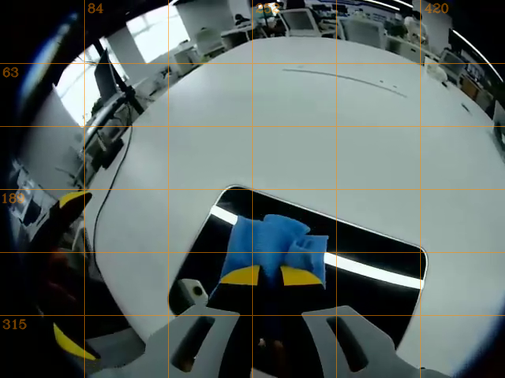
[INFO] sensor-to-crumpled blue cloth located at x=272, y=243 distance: 118 mm
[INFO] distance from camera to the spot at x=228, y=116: 254 mm
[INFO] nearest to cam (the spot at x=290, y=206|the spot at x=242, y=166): The spot at x=290, y=206
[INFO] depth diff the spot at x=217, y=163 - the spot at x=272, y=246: 89 mm
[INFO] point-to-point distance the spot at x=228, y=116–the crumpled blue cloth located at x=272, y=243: 223 mm
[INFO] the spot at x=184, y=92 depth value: 393 mm
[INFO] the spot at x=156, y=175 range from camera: 226 mm
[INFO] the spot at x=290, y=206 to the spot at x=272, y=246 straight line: 48 mm
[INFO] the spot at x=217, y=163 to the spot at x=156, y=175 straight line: 114 mm
